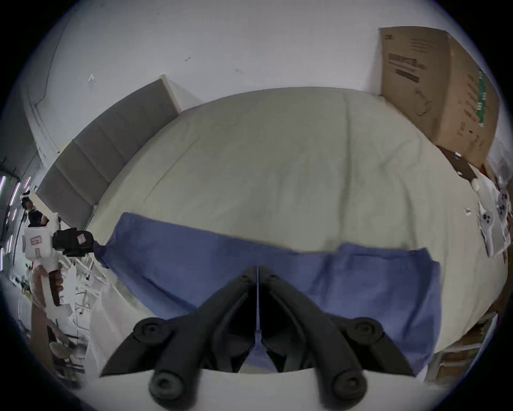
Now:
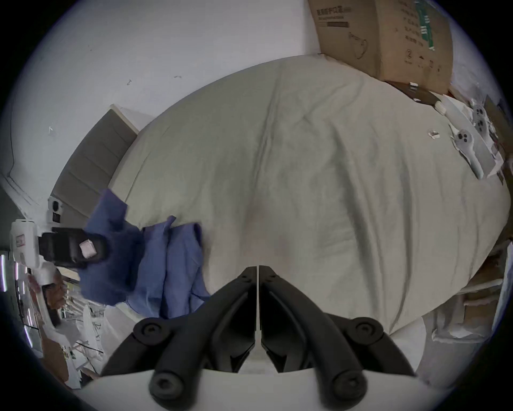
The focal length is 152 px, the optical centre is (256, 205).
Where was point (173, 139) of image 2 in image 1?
[230, 134]
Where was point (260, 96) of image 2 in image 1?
[334, 125]
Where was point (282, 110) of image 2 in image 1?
[360, 150]
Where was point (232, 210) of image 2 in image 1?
[317, 243]
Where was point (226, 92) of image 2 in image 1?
[293, 105]
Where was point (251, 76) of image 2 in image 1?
[317, 98]
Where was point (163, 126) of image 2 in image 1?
[214, 115]
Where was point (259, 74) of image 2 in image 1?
[326, 98]
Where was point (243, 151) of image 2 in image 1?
[326, 180]
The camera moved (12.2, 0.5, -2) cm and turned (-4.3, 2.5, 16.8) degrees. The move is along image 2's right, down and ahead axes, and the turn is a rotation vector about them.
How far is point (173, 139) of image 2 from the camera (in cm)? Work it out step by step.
Match in image 1: (230, 134)
Lens distortion: too large to triangulate
Depth ≈ 44.6 cm
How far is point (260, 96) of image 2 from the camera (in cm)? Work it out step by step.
Match in image 1: (334, 125)
Lens distortion: too large to triangulate
Depth ≈ 37.7 cm
